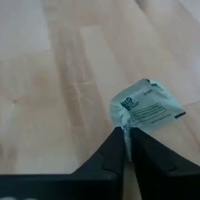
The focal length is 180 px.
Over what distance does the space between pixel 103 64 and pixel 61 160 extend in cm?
6.1

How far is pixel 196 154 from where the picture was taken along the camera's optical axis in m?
0.081

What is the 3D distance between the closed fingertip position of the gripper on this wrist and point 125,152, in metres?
0.022

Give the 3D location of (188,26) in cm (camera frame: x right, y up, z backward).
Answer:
(6.5, 5.4, -12.8)

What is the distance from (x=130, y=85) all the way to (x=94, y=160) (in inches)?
1.86

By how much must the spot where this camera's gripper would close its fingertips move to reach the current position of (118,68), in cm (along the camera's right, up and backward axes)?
(-0.4, 4.0, -0.1)

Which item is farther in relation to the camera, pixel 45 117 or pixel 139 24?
pixel 139 24

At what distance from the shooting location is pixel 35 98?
0.321 ft

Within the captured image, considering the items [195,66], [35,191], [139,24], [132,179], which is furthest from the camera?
[139,24]

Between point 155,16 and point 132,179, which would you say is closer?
point 132,179

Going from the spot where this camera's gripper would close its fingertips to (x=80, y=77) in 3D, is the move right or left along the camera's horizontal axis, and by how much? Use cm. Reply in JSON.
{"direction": "left", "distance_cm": 2.7}

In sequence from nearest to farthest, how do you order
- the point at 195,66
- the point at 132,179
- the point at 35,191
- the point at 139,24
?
the point at 35,191
the point at 132,179
the point at 195,66
the point at 139,24

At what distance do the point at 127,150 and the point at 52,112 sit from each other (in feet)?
0.140

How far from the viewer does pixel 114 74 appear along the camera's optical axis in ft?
0.348

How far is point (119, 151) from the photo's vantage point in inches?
2.91

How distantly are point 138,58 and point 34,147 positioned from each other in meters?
0.079

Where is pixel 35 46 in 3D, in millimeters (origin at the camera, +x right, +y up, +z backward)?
(-43, 36, -121)

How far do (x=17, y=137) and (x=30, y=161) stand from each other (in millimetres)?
14

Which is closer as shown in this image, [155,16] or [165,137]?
[165,137]

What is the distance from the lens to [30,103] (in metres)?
0.096

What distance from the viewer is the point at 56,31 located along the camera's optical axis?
0.418 ft

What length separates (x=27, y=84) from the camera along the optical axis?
0.103 meters

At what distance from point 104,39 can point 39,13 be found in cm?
5.5

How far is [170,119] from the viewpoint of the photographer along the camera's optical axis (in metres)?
0.089

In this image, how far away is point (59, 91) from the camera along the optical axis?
0.335 feet

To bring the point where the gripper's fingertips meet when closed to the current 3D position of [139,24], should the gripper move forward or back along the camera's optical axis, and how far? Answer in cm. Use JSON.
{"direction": "forward", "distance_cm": 2.1}

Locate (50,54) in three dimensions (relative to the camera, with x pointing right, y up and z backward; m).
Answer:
(-0.032, 0.029, -0.118)
